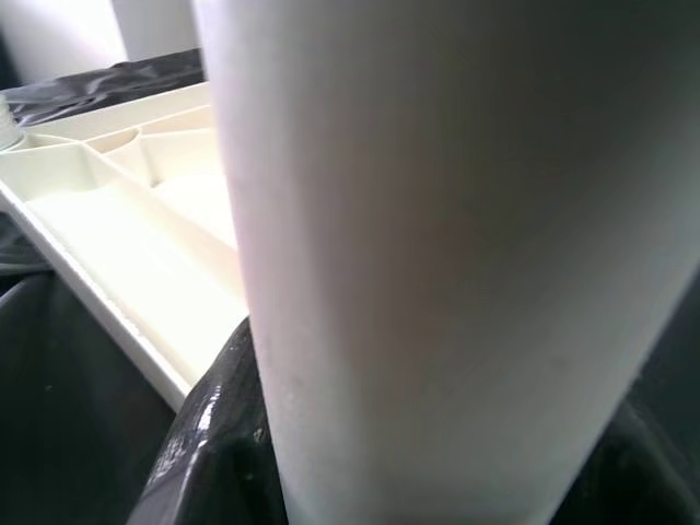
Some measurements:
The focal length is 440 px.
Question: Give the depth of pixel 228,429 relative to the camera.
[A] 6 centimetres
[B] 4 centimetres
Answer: [A] 6 centimetres

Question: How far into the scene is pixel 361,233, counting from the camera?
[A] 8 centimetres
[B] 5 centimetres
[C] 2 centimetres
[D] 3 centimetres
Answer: [B] 5 centimetres

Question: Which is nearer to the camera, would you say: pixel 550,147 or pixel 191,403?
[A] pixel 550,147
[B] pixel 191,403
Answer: [A] pixel 550,147

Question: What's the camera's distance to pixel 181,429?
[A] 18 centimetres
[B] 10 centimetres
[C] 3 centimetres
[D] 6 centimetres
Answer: [D] 6 centimetres

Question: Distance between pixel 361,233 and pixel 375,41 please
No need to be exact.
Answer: 2 centimetres

